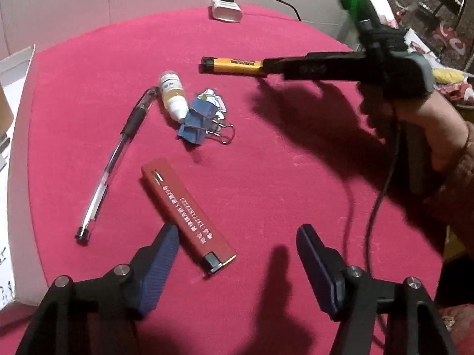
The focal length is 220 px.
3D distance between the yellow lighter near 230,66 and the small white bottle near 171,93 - 8.4 centimeters
